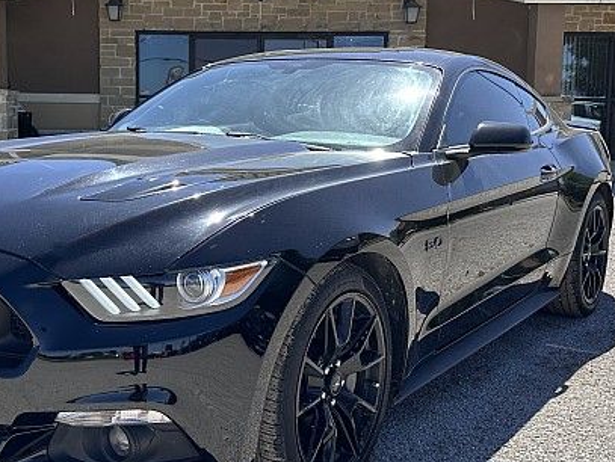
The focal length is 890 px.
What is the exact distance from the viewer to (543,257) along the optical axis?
4.72 m

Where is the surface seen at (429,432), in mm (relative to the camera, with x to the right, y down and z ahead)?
(479, 799, 3629)

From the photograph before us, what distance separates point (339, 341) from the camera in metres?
2.90

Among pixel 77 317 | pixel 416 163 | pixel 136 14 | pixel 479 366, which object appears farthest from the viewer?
pixel 136 14

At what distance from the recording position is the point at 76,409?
2.31m

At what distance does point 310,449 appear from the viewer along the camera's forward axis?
2819 mm

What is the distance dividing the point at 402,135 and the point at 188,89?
1310 mm

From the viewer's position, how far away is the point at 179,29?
16596 mm

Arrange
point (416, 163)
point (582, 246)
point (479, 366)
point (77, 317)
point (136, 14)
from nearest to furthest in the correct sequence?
point (77, 317) → point (416, 163) → point (479, 366) → point (582, 246) → point (136, 14)

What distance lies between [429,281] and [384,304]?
1.16ft

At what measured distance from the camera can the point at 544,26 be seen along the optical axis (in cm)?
1442

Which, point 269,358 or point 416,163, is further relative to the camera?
point 416,163

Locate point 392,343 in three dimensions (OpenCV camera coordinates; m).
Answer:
(0.29, 0.39, 3.17)

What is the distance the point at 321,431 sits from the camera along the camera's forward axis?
2852mm

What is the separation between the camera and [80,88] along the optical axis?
1653 centimetres

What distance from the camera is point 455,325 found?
3735 mm

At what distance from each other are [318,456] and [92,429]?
2.64ft

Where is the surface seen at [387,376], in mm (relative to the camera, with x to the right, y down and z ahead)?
(274, 508, 3166)

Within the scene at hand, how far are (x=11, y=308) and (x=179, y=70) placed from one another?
48.9 feet

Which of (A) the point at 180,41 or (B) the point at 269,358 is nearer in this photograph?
(B) the point at 269,358

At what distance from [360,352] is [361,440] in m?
0.31

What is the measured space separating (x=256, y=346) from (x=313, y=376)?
1.17 feet

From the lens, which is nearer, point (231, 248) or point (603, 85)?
point (231, 248)
